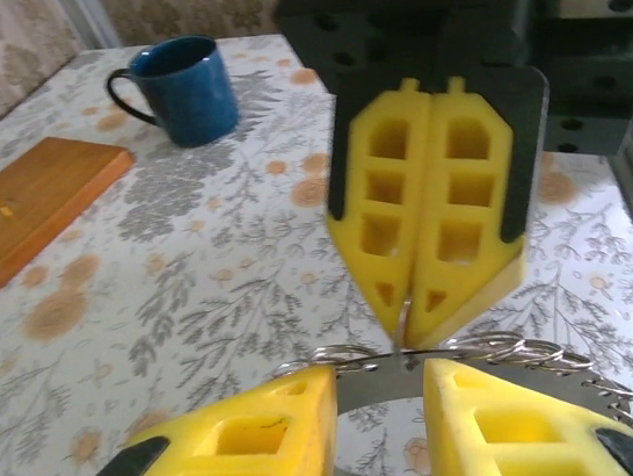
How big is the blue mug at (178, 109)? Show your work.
True size ≈ 11.2 cm
Endpoints: (153, 46), (193, 147)
Apparent size = √((193 − 153)² + (147 − 46)²) = 109 px
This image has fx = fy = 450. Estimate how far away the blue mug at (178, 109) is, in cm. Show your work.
Distance from the camera = focal length × true size / apparent size = 450 × 11.2 / 109 = 46.2 cm
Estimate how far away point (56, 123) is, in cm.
55.4
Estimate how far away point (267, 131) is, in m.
0.481
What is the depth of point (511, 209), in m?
0.102
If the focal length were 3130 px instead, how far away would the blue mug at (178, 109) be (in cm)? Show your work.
Distance from the camera = focal length × true size / apparent size = 3130 × 11.2 / 109 = 321.6 cm
